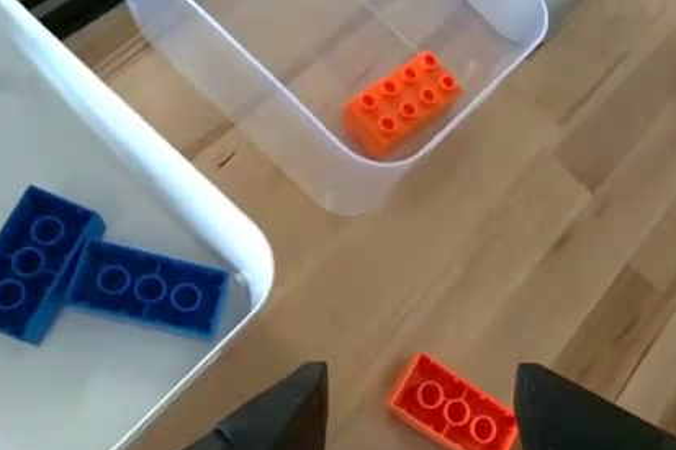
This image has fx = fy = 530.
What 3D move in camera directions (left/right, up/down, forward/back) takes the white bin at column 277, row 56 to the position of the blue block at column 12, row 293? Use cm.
9.8 cm left; 13.9 cm down; 8.2 cm back
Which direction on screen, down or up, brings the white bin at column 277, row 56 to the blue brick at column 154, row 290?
Down
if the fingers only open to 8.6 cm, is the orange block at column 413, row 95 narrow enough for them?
Yes
